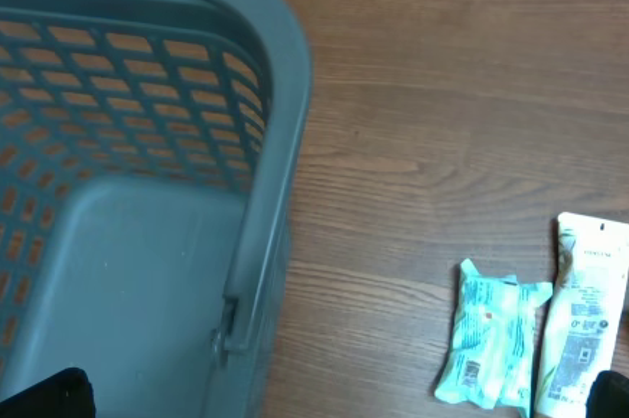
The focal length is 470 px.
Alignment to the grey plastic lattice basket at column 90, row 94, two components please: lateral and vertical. Roughly 16.8 cm to the left and 1.5 cm up.
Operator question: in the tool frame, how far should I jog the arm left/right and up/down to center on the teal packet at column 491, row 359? In the gripper's frame, pointing the fingers straight at the teal packet at column 491, row 359 calls for a shift of 13.5 cm to the right and 20.4 cm down.
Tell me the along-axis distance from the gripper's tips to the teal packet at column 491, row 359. The teal packet at column 491, row 359: 24.1 cm.
